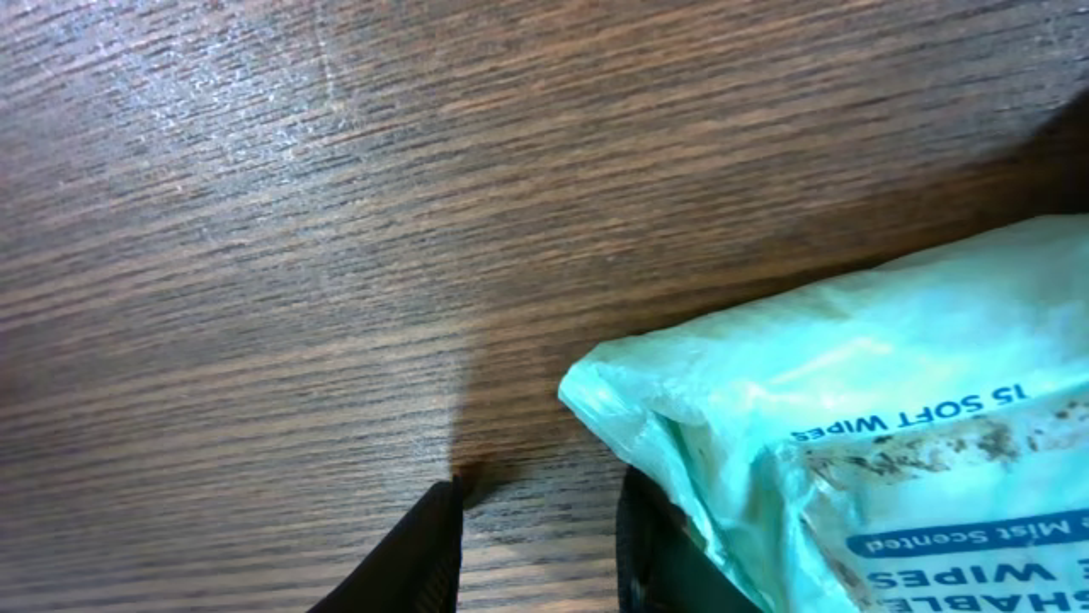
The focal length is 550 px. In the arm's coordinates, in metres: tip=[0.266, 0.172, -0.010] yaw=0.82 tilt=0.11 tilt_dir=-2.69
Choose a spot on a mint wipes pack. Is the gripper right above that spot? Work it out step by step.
Mint wipes pack: at (853, 416)
Where the gripper would land: (539, 496)
Offset right in the picture ≈ 0.041 m
Offset up in the picture ≈ 0.029 m
Picture right, in the arm's axes = (cos(yaw), sin(yaw)) = (cos(0.82), sin(0.82)) = (0.682, 0.731)
Picture up, in the arm's axes = (-sin(yaw), cos(yaw)) = (-0.731, 0.682)
Move = offset right * picture right + offset up * picture up = 0.041 * (0.682, 0.731) + 0.029 * (-0.731, 0.682) = (0.007, 0.050) m
Goal = tip + move = (0.266, 0.172) + (0.007, 0.050) = (0.273, 0.222) m
Distance to move = sqrt(0.007^2 + 0.050^2) = 0.050 m
Lined up (within 0.02 m)? 0.050 >= 0.02, so no
